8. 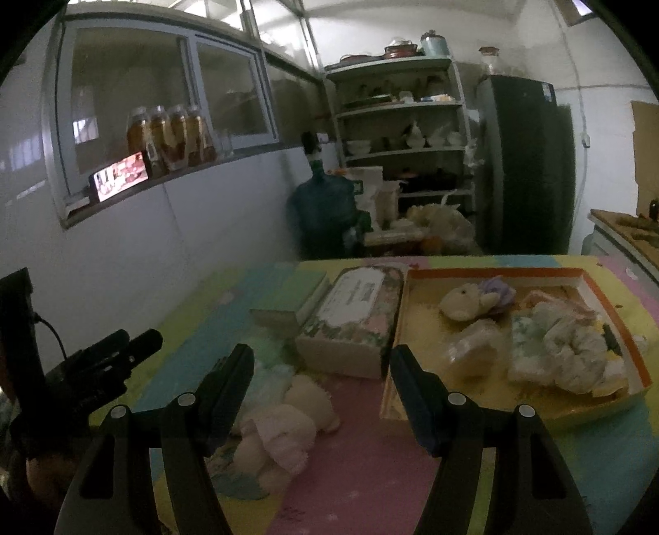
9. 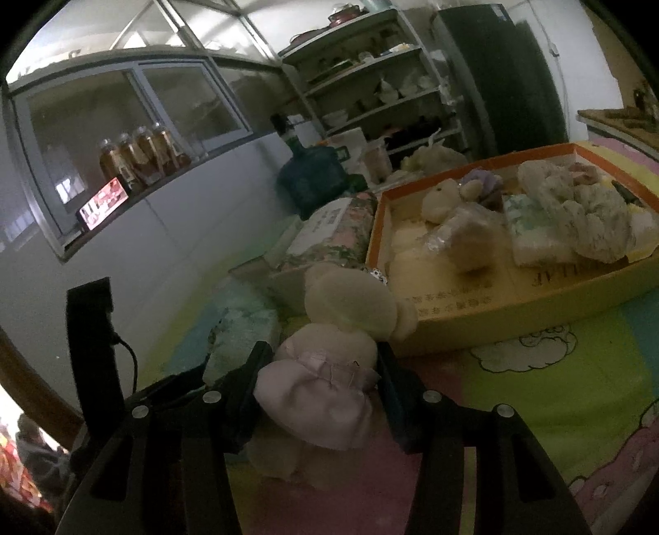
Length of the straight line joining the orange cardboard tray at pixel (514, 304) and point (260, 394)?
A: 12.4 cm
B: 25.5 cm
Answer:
A: 12.4 cm
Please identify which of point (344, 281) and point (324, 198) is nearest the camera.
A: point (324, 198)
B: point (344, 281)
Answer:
B: point (344, 281)
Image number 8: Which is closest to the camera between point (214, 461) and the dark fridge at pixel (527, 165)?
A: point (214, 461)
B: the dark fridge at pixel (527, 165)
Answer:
A: point (214, 461)
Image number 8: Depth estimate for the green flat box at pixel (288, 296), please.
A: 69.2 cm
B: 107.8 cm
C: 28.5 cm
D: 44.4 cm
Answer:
C: 28.5 cm
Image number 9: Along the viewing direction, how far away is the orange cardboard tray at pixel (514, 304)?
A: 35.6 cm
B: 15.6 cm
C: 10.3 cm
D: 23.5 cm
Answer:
C: 10.3 cm
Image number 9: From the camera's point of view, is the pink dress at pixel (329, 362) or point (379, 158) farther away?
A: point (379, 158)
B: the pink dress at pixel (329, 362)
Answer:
A: point (379, 158)
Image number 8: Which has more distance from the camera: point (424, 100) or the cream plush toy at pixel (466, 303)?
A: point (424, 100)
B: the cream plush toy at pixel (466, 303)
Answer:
A: point (424, 100)
